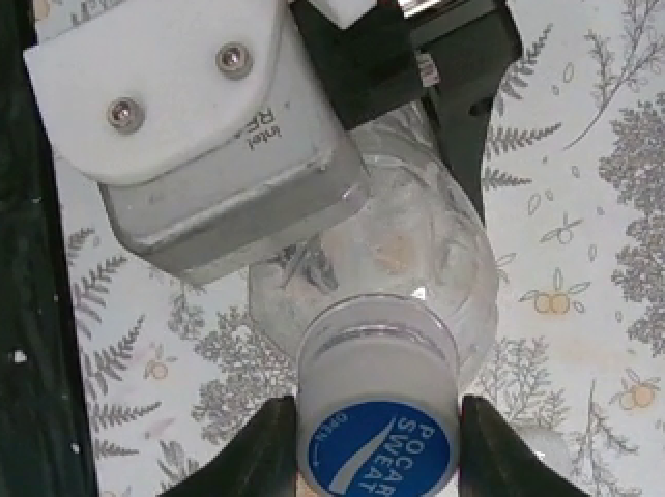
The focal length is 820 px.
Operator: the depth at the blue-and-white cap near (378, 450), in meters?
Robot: 0.136m
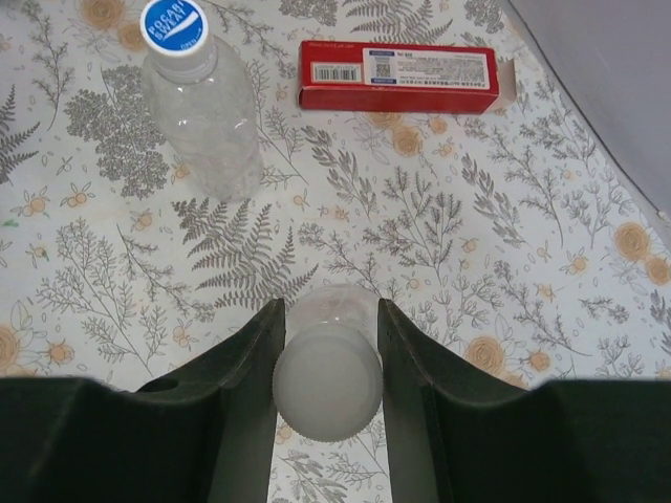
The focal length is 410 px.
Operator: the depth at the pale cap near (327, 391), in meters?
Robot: 0.115m
